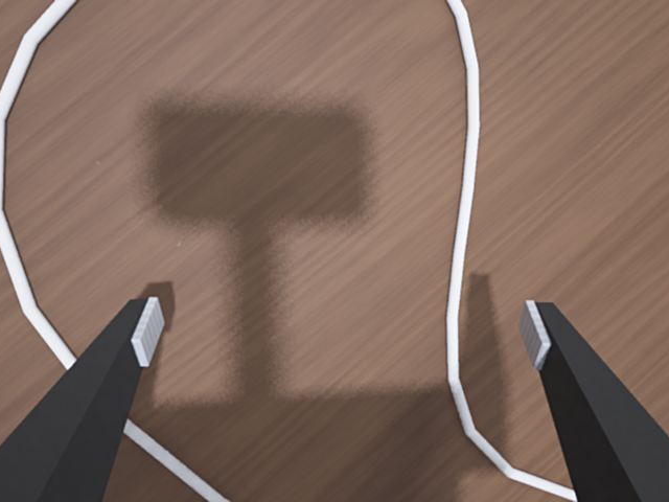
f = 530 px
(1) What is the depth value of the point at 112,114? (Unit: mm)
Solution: 151 millimeters or so.
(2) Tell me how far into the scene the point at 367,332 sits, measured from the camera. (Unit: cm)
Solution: It's 17.5 centimeters away.
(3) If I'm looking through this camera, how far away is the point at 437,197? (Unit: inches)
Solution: Roughly 6.8 inches.
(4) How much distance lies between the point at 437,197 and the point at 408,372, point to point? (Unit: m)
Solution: roughly 0.060 meters
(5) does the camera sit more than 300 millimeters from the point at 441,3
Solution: No.
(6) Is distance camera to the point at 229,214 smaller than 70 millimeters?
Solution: No.
